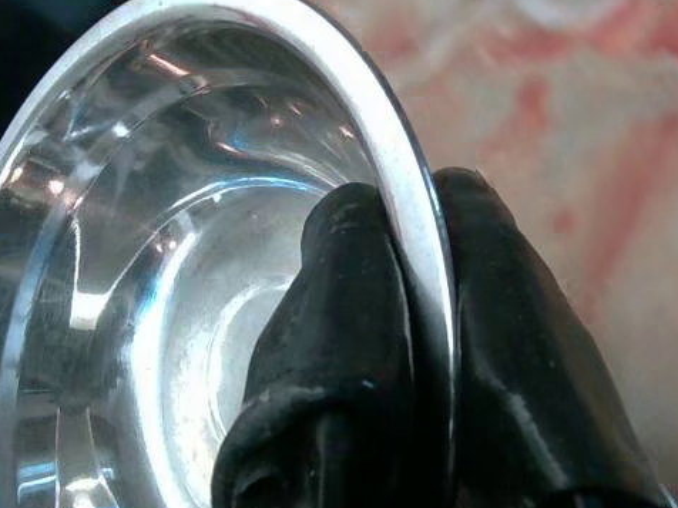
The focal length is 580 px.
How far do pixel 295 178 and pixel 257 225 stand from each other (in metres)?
0.017

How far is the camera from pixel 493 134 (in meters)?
0.246

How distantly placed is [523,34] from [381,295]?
0.251 m

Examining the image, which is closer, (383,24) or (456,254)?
(456,254)

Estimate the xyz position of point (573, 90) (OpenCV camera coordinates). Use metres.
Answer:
(0.094, -0.066, 0.225)

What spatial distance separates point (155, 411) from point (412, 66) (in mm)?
243

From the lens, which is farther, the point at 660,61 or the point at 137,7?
the point at 660,61

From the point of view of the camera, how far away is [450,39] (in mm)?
315

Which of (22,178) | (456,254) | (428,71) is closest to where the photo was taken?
(456,254)

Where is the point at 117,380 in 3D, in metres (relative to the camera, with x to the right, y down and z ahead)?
(-0.061, 0.035, 0.165)

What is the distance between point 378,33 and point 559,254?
246 millimetres

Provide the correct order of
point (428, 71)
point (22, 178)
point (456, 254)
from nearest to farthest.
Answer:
point (456, 254) < point (22, 178) < point (428, 71)

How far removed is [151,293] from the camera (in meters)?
0.164

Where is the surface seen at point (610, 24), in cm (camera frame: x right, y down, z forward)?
(11.4, -9.7, 23.3)

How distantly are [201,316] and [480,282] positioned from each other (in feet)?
0.352

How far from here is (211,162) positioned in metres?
0.149

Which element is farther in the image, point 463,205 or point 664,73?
point 664,73

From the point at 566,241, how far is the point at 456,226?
13.9cm

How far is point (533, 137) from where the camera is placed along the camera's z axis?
0.745ft

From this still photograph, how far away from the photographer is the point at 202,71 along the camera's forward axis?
0.128 meters

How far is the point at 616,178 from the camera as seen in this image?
191 millimetres

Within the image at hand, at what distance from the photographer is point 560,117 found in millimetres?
222

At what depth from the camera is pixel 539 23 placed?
0.268m
